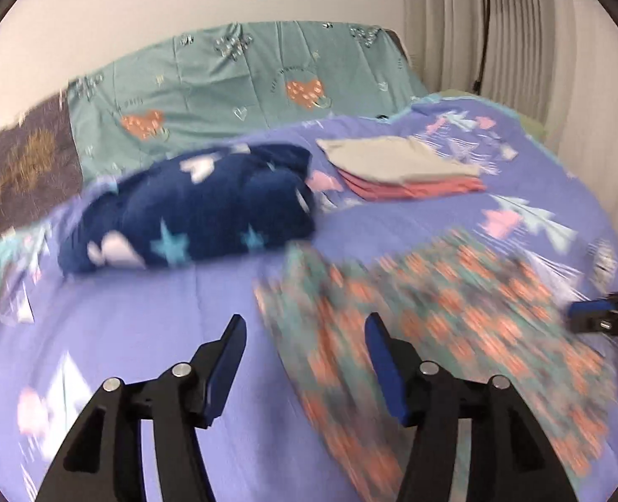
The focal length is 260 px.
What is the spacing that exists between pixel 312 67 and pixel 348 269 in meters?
0.92

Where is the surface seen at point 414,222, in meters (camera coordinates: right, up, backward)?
(0.119, 0.033, -0.275)

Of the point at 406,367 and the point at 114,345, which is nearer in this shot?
the point at 406,367

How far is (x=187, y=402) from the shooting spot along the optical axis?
0.06 meters

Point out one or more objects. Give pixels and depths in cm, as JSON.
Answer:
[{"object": "teal-and-orange patterned garment", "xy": [437, 316], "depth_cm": 16.2}]

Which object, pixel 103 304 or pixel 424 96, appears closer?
pixel 103 304

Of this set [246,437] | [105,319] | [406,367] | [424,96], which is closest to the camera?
[406,367]

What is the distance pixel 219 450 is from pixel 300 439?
0.169ft

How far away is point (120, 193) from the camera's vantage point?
27.5cm

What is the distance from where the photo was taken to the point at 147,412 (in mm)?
58

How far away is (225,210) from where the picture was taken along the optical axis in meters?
0.23

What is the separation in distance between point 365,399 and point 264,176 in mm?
208

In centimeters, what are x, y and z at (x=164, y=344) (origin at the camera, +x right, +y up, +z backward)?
(-11.7, -7.5, -17.5)

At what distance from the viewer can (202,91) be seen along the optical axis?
2.250 ft

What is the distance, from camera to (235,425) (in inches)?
5.02

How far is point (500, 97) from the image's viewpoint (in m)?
0.76

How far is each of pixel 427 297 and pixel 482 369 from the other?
0.226ft

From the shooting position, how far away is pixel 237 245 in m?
0.24
